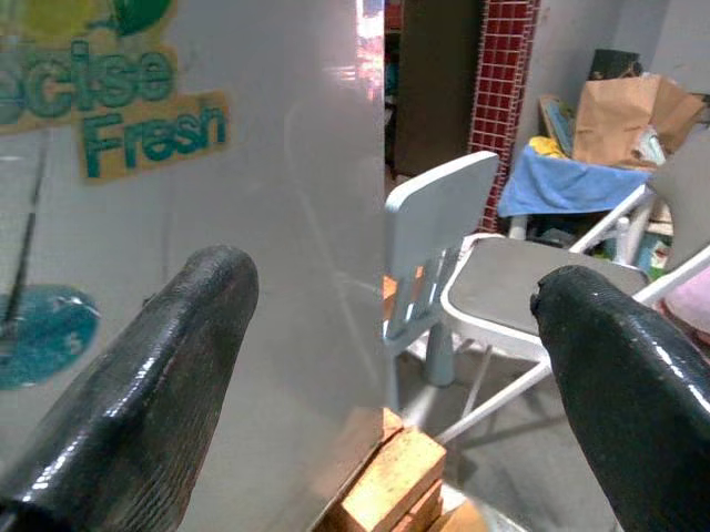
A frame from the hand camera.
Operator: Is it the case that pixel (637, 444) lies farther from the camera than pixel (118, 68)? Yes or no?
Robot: No.
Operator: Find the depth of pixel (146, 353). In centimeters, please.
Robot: 6.3 centimetres.
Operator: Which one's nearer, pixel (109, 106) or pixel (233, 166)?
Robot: Pixel (109, 106).
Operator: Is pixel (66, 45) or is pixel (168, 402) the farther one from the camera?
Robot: Pixel (66, 45).
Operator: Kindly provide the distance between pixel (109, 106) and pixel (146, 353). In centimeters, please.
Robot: 26.1 centimetres.
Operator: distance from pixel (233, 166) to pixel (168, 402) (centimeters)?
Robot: 31.8 centimetres.
